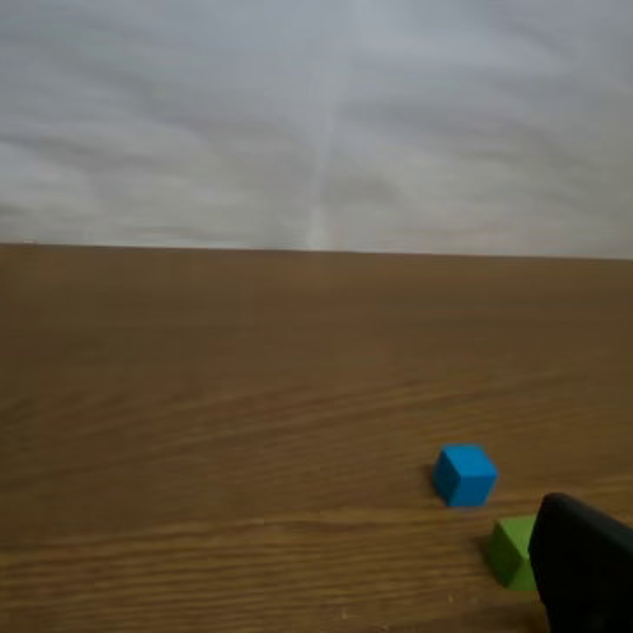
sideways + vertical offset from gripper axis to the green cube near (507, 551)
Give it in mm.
129 right, then 176 down
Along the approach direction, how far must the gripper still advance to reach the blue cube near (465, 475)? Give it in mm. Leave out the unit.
202
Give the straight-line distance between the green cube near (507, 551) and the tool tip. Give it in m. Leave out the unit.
0.268
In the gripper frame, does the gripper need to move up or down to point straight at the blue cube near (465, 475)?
down
